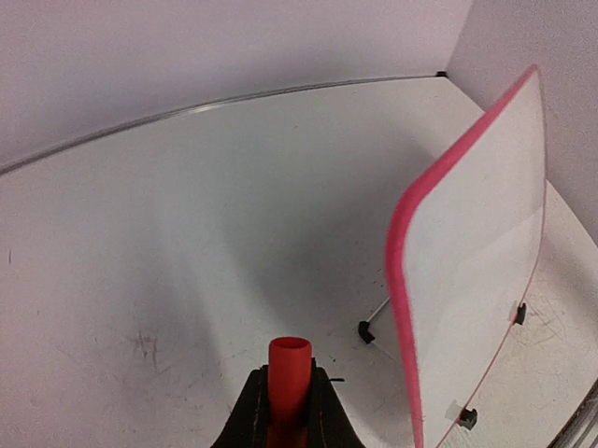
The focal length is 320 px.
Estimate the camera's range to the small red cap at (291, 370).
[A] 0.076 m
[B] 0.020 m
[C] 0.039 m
[A]

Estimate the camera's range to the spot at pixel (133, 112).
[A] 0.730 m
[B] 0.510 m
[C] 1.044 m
[B]

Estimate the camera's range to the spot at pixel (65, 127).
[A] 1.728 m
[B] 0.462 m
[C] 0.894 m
[B]

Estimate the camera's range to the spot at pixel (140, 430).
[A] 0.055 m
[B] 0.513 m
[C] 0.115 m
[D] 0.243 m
[D]

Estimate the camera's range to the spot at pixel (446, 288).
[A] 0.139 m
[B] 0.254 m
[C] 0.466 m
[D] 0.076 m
[A]

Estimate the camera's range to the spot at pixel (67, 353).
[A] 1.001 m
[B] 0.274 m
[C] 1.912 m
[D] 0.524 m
[B]

